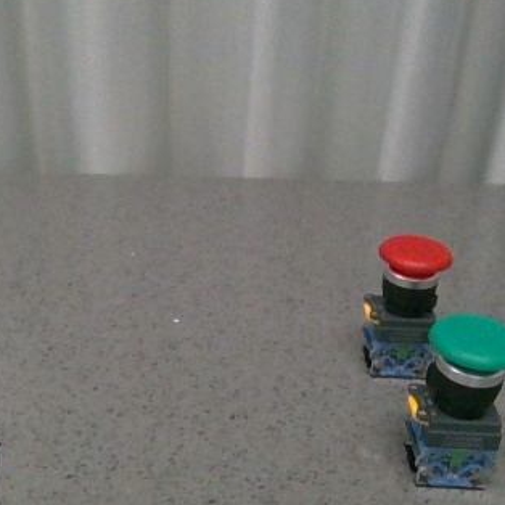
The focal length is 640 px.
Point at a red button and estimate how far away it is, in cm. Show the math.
Position in the image: (412, 254)
Opposite edges: (381, 257), (452, 257)
Apparent size = 452 - 381 = 71 px
Physical size ~ 3.6 cm
Depth = focal length * physical size / apparent size = 640 * 3.6 / 71 = 32.5 cm
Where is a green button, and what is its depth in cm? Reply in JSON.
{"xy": [476, 343], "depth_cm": 25.8}
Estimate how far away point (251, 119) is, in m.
0.636
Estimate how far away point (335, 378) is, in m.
0.364
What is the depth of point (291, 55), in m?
0.609
